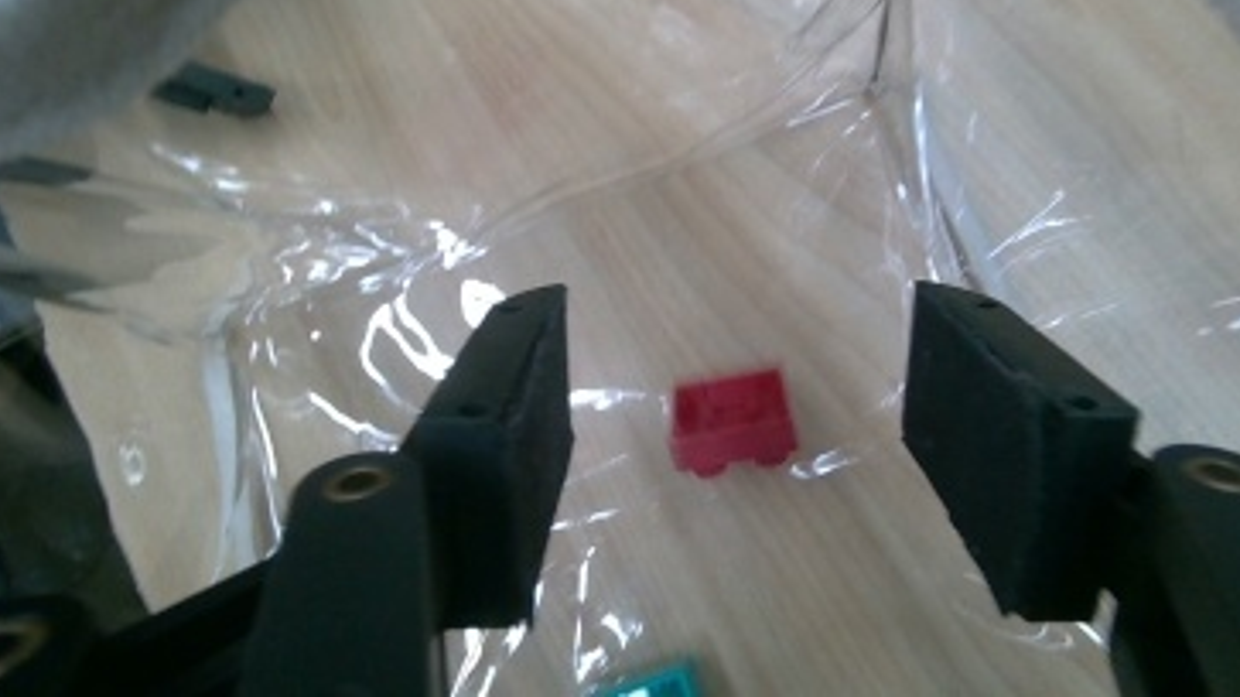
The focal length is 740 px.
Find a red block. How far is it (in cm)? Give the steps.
Pixel: (729, 418)
Endpoints: (671, 434), (785, 414)
Span in pixels = √((785 − 671)² + (434 − 414)²) = 116 px
Physical span ≈ 3.2 cm
Depth = focal length × physical span / span in pixels = 740 × 3.2 / 116 = 20.4 cm
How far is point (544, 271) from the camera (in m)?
0.241
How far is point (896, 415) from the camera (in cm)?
21.6
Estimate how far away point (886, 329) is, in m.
0.222
